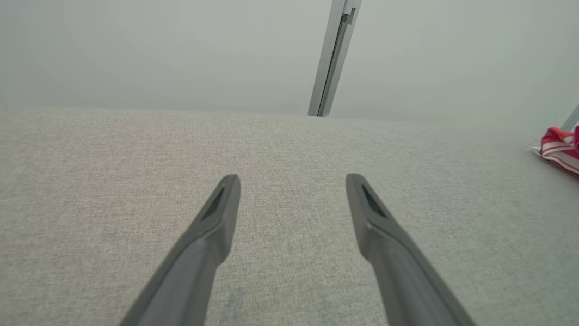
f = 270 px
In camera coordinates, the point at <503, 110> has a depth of 0.846 metres.
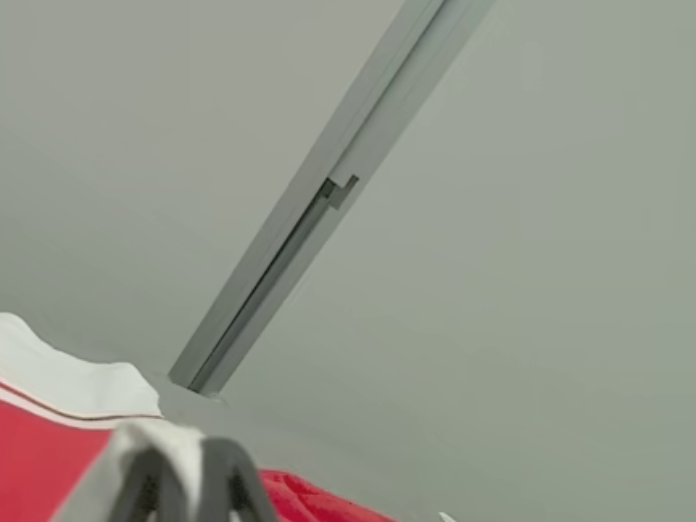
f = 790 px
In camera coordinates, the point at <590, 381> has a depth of 0.971 metres.
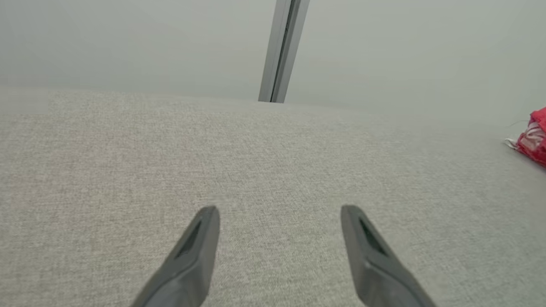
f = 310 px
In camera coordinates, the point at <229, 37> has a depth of 0.617 metres.
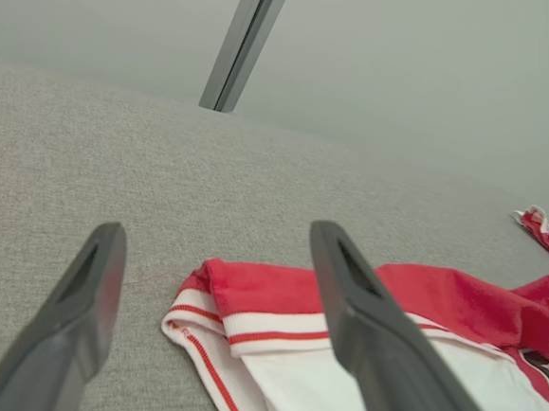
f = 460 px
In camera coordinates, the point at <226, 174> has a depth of 0.326 metres.
